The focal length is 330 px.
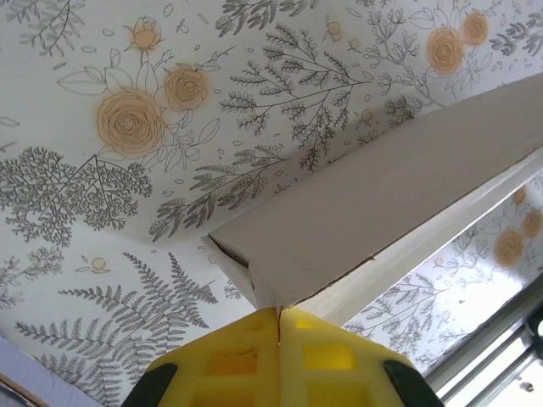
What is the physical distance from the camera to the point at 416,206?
0.13 m

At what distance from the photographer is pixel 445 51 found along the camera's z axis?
0.28m

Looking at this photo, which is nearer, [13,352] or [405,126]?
[13,352]

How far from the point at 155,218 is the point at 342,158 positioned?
0.14m

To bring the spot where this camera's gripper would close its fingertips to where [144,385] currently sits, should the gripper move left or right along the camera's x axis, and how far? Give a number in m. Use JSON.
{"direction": "left", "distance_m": 0.025}

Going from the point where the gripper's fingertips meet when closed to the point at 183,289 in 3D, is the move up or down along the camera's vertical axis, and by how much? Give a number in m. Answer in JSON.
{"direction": "down", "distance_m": 0.025}

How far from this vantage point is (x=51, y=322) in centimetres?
20.2

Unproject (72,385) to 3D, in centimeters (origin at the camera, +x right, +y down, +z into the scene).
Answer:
(-12.9, 11.6, 20.9)

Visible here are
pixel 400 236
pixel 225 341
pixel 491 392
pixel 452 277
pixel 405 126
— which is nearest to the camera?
pixel 225 341

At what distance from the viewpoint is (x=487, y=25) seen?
295 mm

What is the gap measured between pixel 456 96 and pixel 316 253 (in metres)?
0.25

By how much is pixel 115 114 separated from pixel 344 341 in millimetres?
194

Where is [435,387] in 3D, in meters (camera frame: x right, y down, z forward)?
(0.154, 0.176, 0.313)

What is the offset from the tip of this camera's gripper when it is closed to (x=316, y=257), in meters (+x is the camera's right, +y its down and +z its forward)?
(0.013, -0.015, 0.024)

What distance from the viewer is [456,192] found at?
5.06 inches

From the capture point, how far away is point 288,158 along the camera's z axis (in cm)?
24.4

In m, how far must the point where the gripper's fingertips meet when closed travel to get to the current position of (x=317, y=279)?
0.02

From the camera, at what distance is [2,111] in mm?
185

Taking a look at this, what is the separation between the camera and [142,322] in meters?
0.22

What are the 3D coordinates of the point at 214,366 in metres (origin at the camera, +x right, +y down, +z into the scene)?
(-0.013, 0.035, 0.071)

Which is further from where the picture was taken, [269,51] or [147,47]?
[269,51]

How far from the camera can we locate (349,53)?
0.25m

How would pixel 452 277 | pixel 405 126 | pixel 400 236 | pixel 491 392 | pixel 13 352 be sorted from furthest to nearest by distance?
pixel 491 392 > pixel 452 277 > pixel 405 126 > pixel 13 352 > pixel 400 236

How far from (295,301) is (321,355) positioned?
0.03m

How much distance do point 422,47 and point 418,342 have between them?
0.856 ft

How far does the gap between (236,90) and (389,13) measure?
0.14 metres

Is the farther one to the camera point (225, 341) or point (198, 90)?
point (198, 90)
